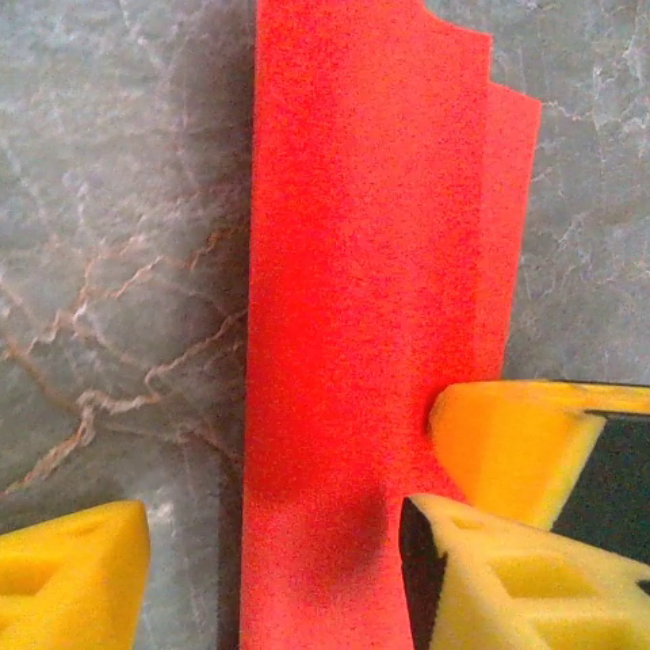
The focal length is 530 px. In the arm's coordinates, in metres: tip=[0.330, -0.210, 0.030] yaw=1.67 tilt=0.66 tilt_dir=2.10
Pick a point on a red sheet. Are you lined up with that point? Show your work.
Red sheet: at (393, 159)
Going straight down, the gripper lands at: (220, 483)
Gap right in the image ~ 0.041 m
Gap up in the image ~ 0.064 m
Image right, in the arm's axes = (cos(yaw), sin(yaw)) = (cos(1.67), sin(1.67)) = (-0.099, 0.995)
Image up, in the arm's axes = (-sin(yaw), cos(yaw)) = (-0.995, -0.099)
Move = gap right * image right + gap up * image up = 0.041 * (-0.099, 0.995) + 0.064 * (-0.995, -0.099) = (-0.068, 0.034) m
Target = tip + move = (0.330, -0.210) + (-0.068, 0.034) = (0.262, -0.176) m
Length of the move = sqrt((-0.068)**2 + 0.034**2) = 0.076 m
Lined up (within 0.02 m)? 0.076 >= 0.02, so no
